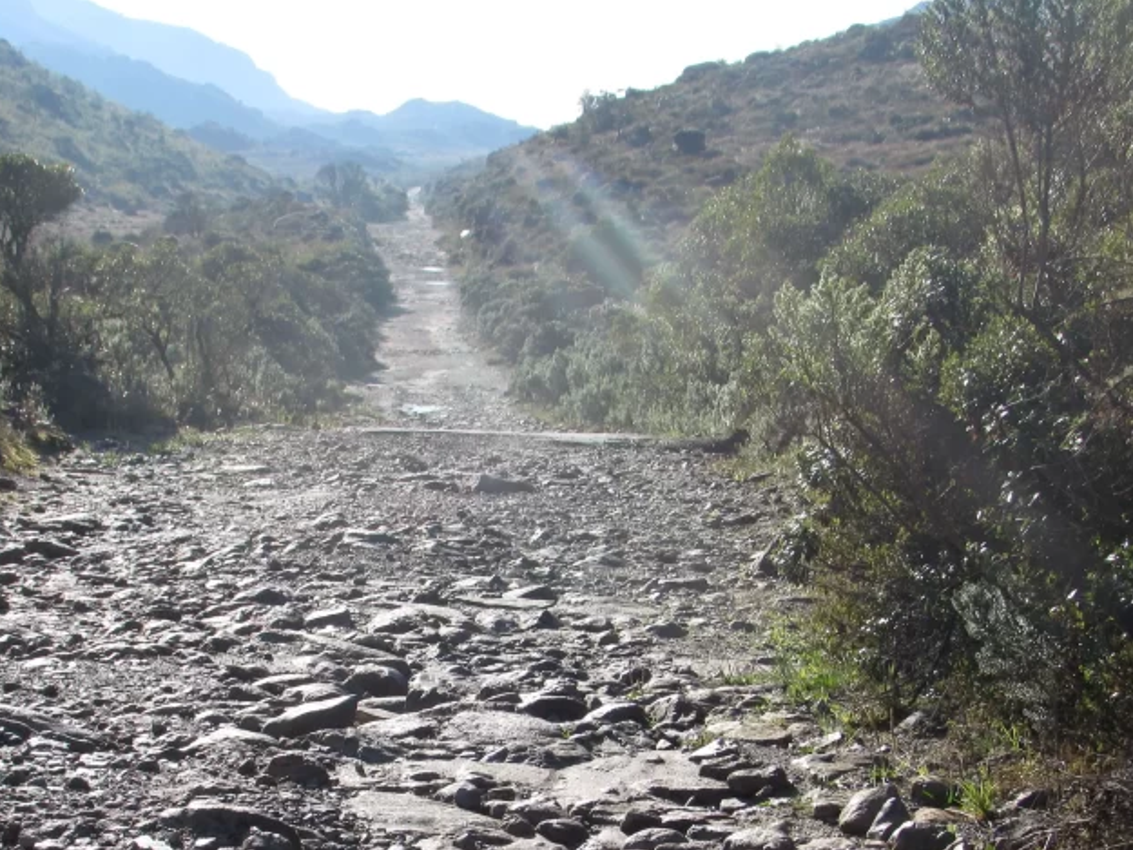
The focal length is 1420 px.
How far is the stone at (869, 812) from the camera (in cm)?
505.5
